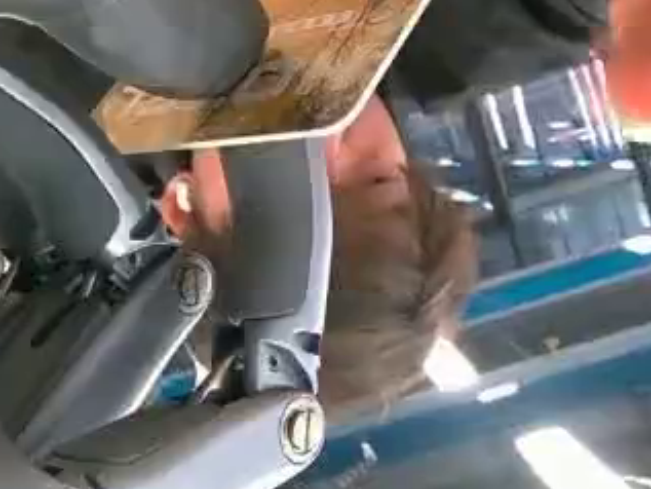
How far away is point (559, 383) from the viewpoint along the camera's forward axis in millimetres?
3896

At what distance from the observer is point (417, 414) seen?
3816 mm

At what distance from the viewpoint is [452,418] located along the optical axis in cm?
385.1

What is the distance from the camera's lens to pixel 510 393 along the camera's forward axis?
3.873m
